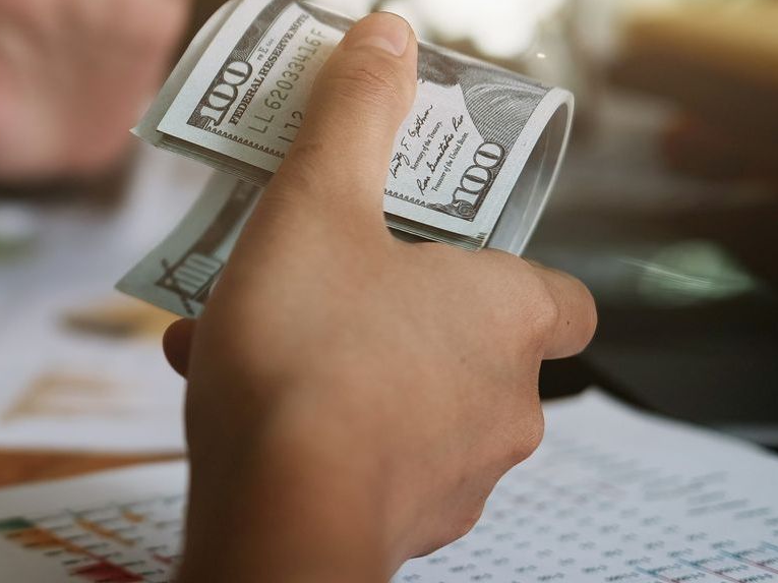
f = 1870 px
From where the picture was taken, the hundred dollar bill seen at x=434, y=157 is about 41.7 cm away.
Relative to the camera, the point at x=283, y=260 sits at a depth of 38.1 cm.
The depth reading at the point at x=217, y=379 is 37.7 cm.
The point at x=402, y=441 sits 37.7 cm from the camera.
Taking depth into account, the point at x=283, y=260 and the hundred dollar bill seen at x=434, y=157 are 5.4 cm apart.
